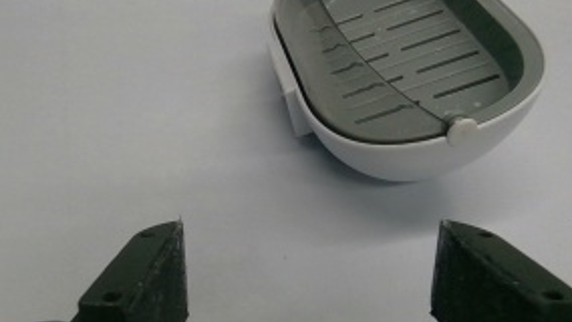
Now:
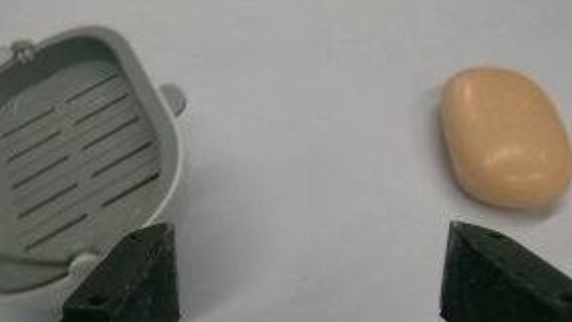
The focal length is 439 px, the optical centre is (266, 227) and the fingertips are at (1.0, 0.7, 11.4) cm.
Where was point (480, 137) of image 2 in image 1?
out of view
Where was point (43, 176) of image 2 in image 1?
[362, 67]
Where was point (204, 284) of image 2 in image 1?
[486, 201]
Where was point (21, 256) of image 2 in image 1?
[354, 126]
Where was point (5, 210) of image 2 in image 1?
[328, 89]
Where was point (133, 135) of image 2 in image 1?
[457, 44]
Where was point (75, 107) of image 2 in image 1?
[387, 16]
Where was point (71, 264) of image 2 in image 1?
[454, 124]
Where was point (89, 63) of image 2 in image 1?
out of view
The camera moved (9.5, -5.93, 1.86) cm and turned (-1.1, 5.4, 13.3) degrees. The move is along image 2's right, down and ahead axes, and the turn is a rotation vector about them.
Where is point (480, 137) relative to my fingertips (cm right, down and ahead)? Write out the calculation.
Match in image 1: out of view, so can't triangulate
Depth ≈ 20.3 cm
Right of the camera = (x - centre x) * depth / focal length = (480 - 266) * 20.3 / 439 = 9.9 cm
Down from the camera = (y - centre y) * depth / focal length = (137 - 227) * 20.3 / 439 = -4.2 cm
Offset = (right, down, depth) - fingertips = (9.9, -4.2, 20.3) - (1.0, 0.7, 11.4) = (8.9, -4.9, 8.9) cm
Between the fingers? no
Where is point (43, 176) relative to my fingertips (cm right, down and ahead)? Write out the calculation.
Match in image 1: (362, 67)
Lens distortion: small
Without the rotation = (362, 67) rotated by (1.1, -5.4, -13.3) degrees = (280, 46)
Disparity in x = 280 - 43 = 237 px
Pixels from centre = 280 - 266 = 14 px
Depth = (focal length * move right - pixels from centre * move ahead) / disparity = (439 * 9.5 - 14 * 1.86) / 237 = (4170.5 - 26.04) / 237 = 4144.46 / 237 = 17.5 cm
Right of the camera = (x - centre x) * depth / focal length = (43 - 266) * 17.5 / 439 = -8.9 cm
Down from the camera = (y - centre y) * depth / focal length = (176 - 227) * 17.5 / 439 = -2.0 cm
Offset = (right, down, depth) - fingertips = (-8.9, -2.0, 17.5) - (1.0, 0.7, 11.4) = (-9.9, -2.7, 6.1) cm
Between the fingers? no
